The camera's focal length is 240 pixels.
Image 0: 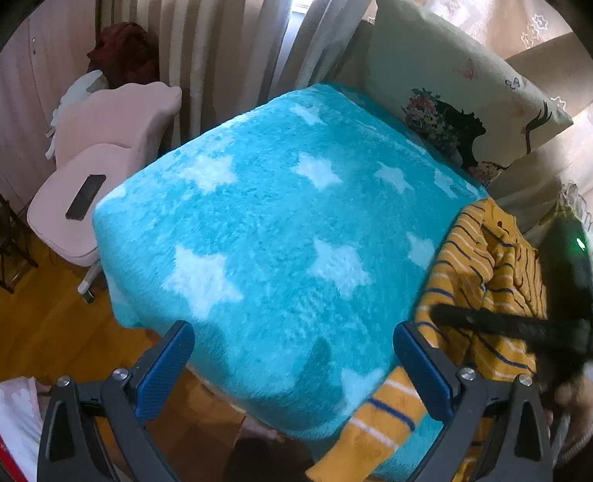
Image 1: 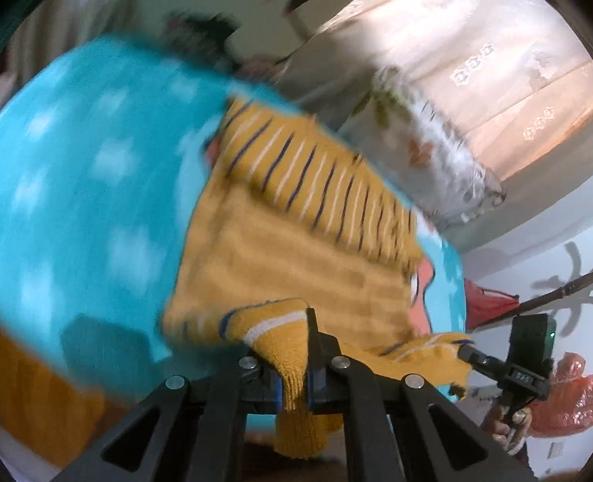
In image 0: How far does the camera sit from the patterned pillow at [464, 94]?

approx. 24.2 cm

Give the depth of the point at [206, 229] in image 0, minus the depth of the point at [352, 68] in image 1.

-17.2 cm

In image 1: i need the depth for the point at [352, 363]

approx. 7.4 cm

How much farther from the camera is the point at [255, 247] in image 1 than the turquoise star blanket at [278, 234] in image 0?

4.3 cm

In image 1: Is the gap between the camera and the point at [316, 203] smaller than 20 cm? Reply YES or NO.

NO

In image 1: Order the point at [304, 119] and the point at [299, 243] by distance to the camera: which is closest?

the point at [299, 243]

